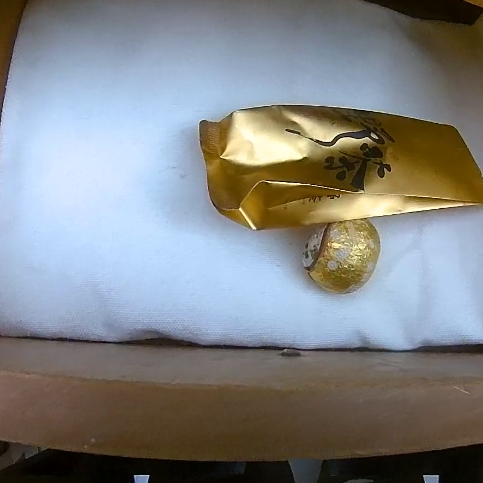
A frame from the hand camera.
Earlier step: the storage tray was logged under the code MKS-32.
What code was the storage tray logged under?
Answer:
The storage tray was logged under the code MKS-32.
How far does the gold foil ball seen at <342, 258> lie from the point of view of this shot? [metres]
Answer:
0.172 m
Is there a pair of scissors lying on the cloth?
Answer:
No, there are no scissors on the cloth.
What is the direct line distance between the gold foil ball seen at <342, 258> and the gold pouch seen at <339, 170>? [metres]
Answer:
0.037 m
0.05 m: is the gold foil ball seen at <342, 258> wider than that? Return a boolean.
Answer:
false
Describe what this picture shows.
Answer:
A shiny gold packet with a dark plant-like design and a small round gold object lie on a white cloth inside a wooden drawer or box.
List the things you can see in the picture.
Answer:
Gold packet, round gold object, white cloth, wooden drawer or box
